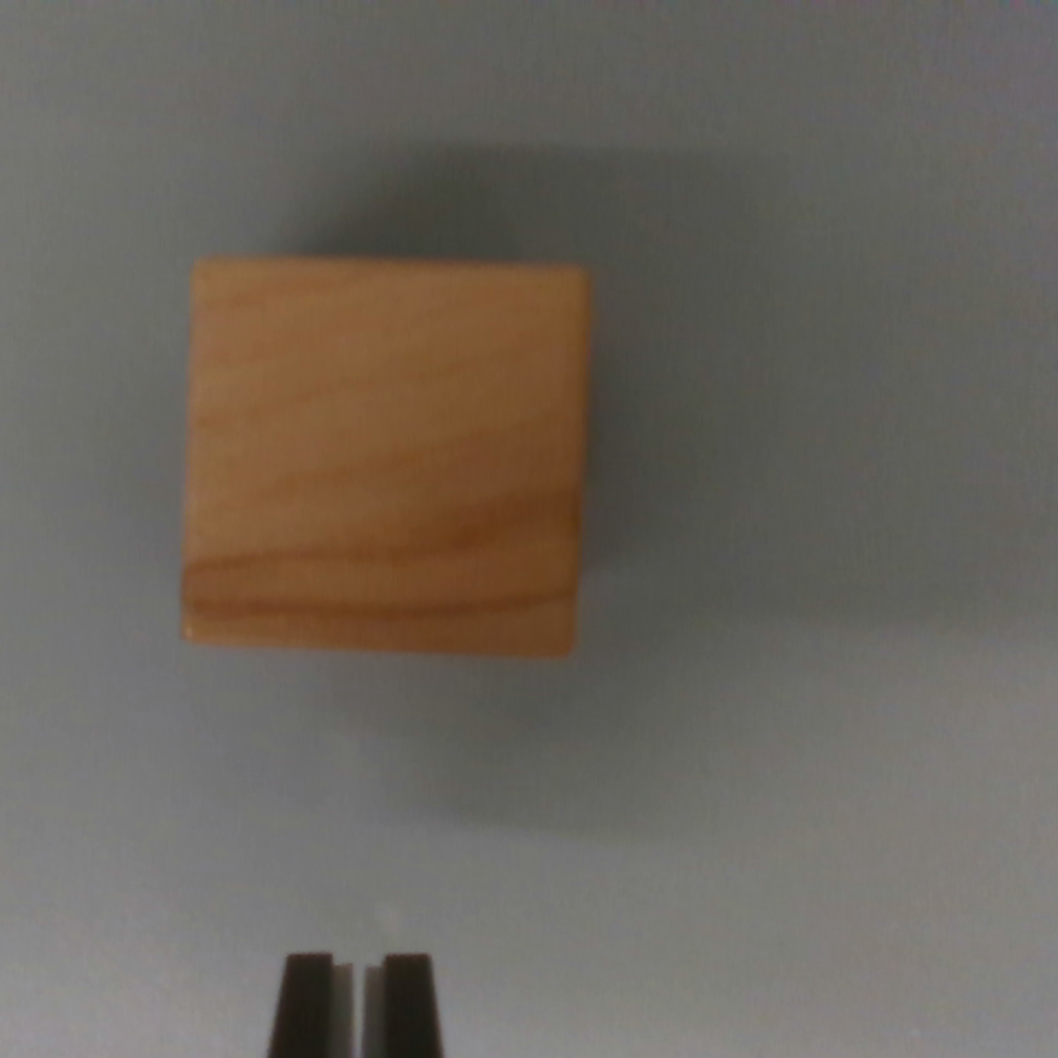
Judging by eye, the light wooden cube is 15 cm from the camera.
The light wooden cube is roughly 4 cm across.
